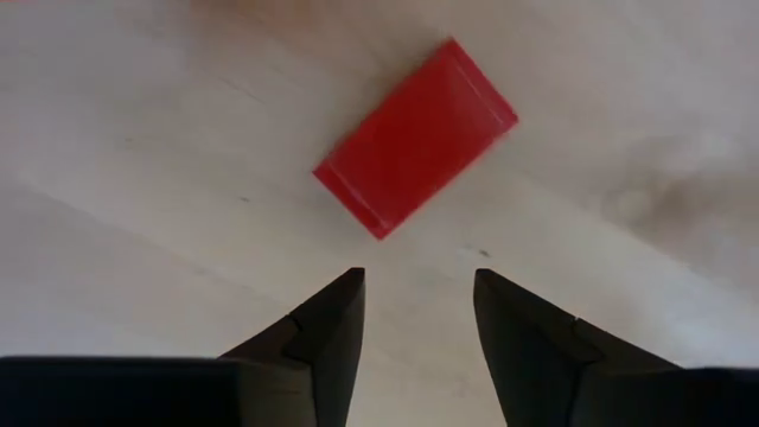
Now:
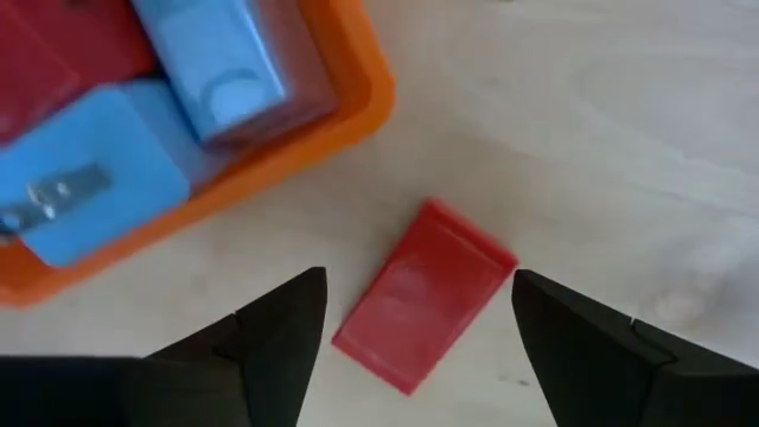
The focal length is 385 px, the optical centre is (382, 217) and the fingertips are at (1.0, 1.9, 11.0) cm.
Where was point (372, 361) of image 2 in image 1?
[354, 199]
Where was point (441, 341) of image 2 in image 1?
[424, 188]
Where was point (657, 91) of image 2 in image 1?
out of view
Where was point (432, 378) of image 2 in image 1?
[405, 226]
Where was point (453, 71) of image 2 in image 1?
out of view
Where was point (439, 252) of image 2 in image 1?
[447, 93]
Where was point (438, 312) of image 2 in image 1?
[431, 156]
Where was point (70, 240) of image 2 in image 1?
out of view
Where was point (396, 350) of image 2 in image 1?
[382, 187]
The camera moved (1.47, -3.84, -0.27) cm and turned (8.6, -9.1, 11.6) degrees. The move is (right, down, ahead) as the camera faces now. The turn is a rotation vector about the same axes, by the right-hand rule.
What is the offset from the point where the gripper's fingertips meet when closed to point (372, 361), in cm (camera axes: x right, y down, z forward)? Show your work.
In image 1: (354, 199)
Lens distortion: small
Without the rotation = (354, 199) rotated by (-8.6, 9.1, -11.6) degrees = (418, 257)
Shift in y = 257 - 361 = -104 px
Pixels from centre = 257 - 217 = 40 px
Depth = (focal length · move down - pixels from centre · move ahead) / shift = (385 · (-3.84) - 40 · (-0.27)) / (-104) = (-1478.4 - (-10.8)) / (-104) = -1467.6 / (-104) = 14.1 cm
Right of the camera = (x - centre x) · depth / focal length = (372 - 382) · 14.1 / 385 = -0.4 cm
Down from the camera = (y - centre y) · depth / focal length = (361 - 217) · 14.1 / 385 = 5.3 cm
Offset = (right, down, depth) - fingertips = (-0.4, 5.3, 14.1) - (1.0, 1.9, 11.0) = (-1.4, 3.4, 3.1) cm
If I closed now, would that point be between the fingertips? no
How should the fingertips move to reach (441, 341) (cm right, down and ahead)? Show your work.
In image 1: (424, 188)
Lens distortion: small
Without the rotation = (424, 188) rotated by (-8.6, 9.1, -11.6) degrees = (486, 231)
Shift in y = 231 - 341 = -110 px
Pixels from centre = 231 - 217 = 14 px
Depth = (focal length · move down - pixels from centre · move ahead) / shift = (385 · (-3.84) - 14 · (-0.27)) / (-110) = (-1478.4 - (-3.78)) / (-110) = -1474.62 / (-110) = 13.4 cm
Right of the camera = (x - centre x) · depth / focal length = (441 - 382) · 13.4 / 385 = 2.1 cm
Down from the camera = (y - centre y) · depth / focal length = (341 - 217) · 13.4 / 385 = 4.3 cm
Offset = (right, down, depth) - fingertips = (2.1, 4.3, 13.4) - (1.0, 1.9, 11.0) = (1.1, 2.4, 2.4) cm
If I closed now, would that point be between the fingertips? no
